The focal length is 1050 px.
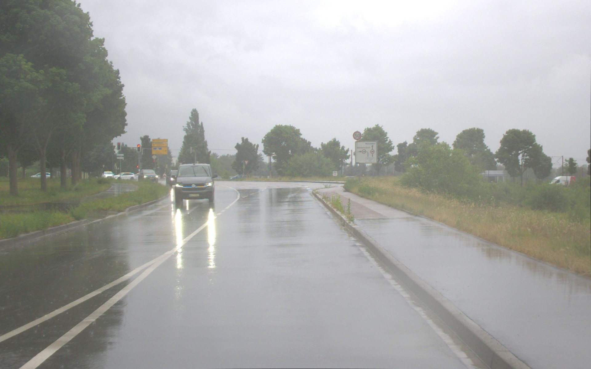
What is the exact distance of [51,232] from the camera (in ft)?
85.3

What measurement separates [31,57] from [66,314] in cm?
3904

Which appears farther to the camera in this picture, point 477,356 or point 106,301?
point 106,301

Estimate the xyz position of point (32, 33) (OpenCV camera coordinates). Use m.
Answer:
(-12.21, -6.87, 49.36)

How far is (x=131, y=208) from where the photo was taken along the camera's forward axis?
136 ft

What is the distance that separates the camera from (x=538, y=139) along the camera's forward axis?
43.7ft

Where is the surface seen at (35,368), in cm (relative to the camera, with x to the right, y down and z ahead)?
(-194, 141, 795)

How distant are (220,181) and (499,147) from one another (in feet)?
128

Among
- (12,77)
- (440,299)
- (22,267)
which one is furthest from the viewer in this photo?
(12,77)

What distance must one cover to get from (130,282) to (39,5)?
37036mm

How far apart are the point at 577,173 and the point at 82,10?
1565 inches

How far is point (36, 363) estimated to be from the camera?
815cm

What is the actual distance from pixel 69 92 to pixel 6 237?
91.6 feet

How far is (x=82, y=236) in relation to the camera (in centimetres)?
3172

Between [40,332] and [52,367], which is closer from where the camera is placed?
[52,367]

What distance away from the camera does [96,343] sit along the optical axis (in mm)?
9238

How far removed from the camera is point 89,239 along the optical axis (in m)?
31.7

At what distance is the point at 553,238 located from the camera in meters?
15.8

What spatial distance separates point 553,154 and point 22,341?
714cm

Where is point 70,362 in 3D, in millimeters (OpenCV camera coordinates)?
(-1739, 1403, 8213)

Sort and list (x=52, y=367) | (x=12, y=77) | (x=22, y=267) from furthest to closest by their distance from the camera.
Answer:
1. (x=12, y=77)
2. (x=22, y=267)
3. (x=52, y=367)

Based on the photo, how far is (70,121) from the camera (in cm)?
6417

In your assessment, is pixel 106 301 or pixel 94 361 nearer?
pixel 94 361
